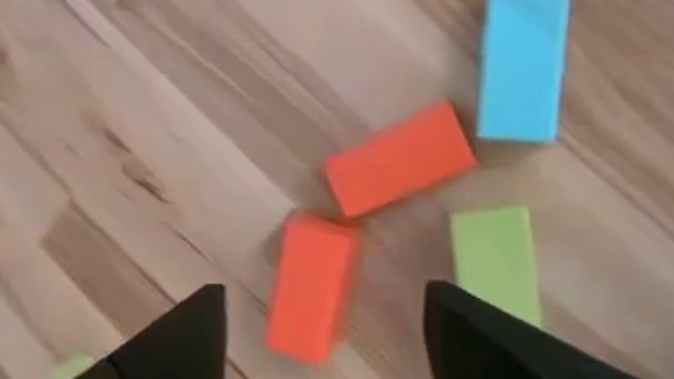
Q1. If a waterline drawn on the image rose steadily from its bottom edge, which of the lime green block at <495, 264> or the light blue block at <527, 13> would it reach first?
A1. The lime green block.

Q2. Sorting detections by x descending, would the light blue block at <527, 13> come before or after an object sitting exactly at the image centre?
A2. Before.

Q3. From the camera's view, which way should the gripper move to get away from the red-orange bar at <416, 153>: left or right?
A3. Left.

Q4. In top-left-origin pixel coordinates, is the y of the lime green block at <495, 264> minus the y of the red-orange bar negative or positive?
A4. Positive.

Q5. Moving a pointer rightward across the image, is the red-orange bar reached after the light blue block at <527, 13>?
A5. No.

